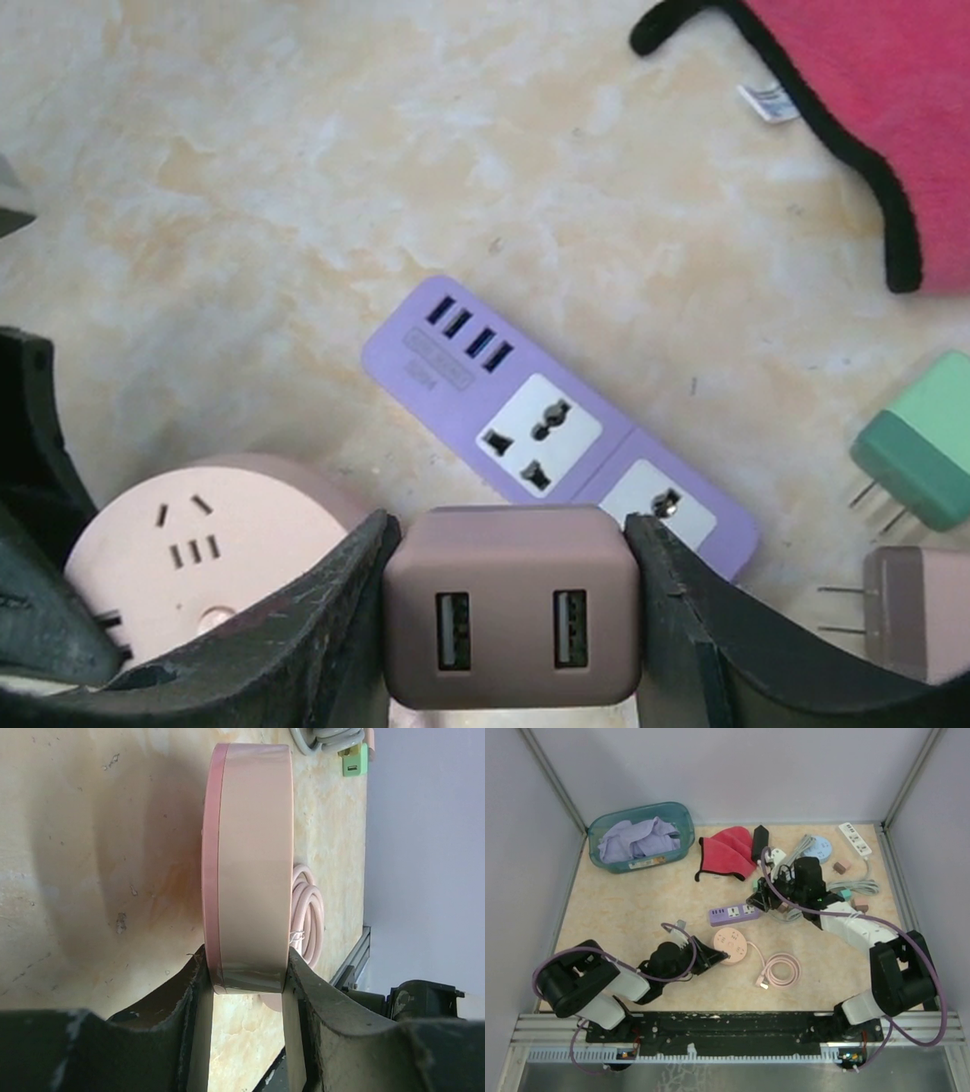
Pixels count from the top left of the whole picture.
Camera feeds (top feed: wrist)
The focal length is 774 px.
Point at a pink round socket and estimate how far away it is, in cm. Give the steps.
Position in the image: (207, 530)
Opposite edges: (88, 606), (316, 475)
Apparent size = sqrt((316 - 88)**2 + (606 - 475)**2) = 263 px
True size ~ 8.4 cm
Distance = focal length * true size / apparent size = 774 * 8.4 / 263 = 24.7 cm
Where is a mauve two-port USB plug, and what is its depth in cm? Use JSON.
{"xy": [507, 610], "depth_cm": 11.5}
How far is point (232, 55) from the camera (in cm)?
39.9
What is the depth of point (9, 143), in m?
0.419
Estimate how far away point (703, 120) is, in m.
0.325
